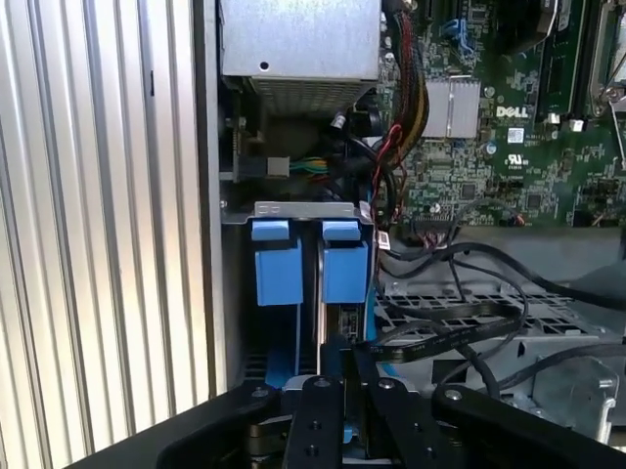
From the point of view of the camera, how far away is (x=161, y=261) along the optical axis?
12.87 inches

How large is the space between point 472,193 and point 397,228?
6.7 centimetres

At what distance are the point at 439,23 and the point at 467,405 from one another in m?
0.289

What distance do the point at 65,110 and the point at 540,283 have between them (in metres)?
0.411

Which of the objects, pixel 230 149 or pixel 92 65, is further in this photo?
pixel 92 65

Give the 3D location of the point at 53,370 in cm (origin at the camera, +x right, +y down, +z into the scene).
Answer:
(-22.6, 11.5, 33.4)

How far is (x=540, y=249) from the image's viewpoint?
347mm

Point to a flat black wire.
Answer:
(460, 327)

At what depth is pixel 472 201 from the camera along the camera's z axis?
0.314 m

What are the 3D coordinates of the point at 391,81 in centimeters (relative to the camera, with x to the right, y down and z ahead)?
(6.1, -12.1, 29.4)

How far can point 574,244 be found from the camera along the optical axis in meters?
0.348

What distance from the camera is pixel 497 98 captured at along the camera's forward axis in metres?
0.304

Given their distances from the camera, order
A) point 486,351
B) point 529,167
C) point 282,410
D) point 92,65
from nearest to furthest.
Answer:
point 282,410 → point 486,351 → point 92,65 → point 529,167

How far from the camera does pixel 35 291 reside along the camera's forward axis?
321 millimetres

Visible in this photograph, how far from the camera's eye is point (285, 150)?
29.9cm

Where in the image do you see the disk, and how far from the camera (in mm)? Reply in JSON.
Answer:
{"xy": [344, 273], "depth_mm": 180}

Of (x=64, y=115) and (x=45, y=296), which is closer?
(x=64, y=115)

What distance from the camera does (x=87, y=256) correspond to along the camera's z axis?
1.048 ft

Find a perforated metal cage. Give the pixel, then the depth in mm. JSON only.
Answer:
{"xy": [509, 293], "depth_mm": 340}

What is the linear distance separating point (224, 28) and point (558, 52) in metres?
0.265
